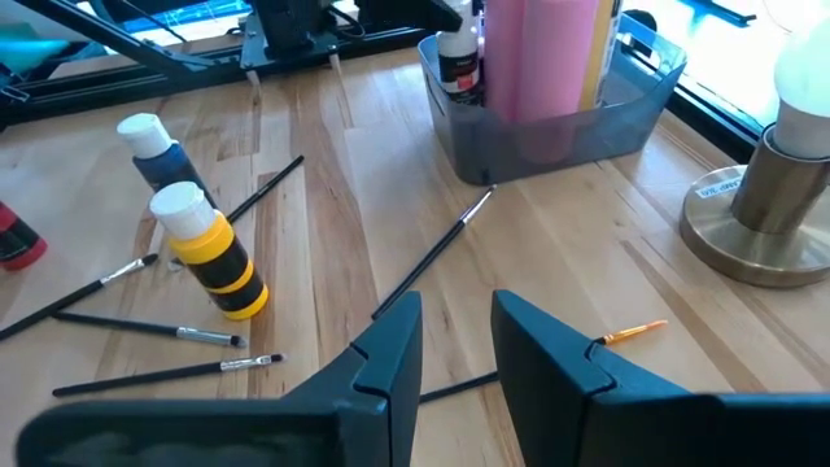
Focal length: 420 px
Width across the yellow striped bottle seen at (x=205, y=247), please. About 0.032 m
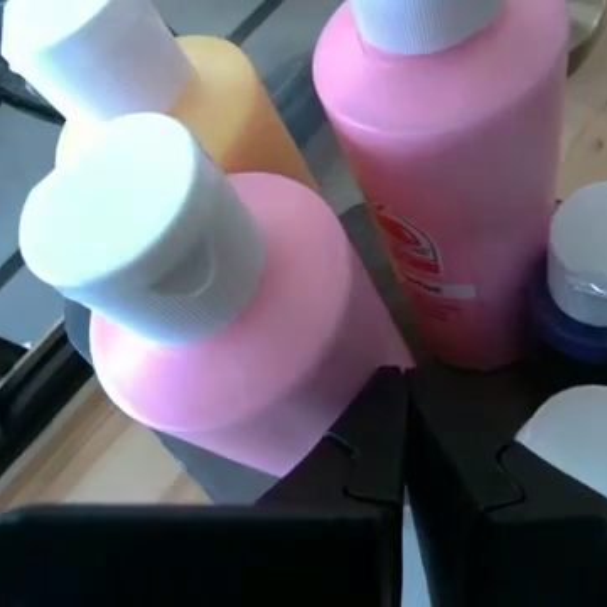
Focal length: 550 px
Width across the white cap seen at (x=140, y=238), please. About 0.030 m
